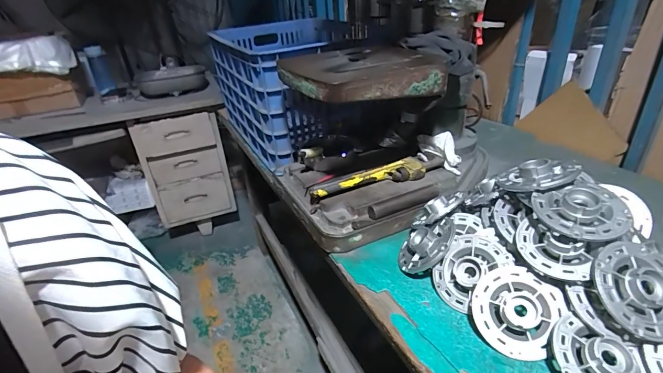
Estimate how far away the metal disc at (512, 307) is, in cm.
45.1
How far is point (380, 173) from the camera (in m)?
0.699
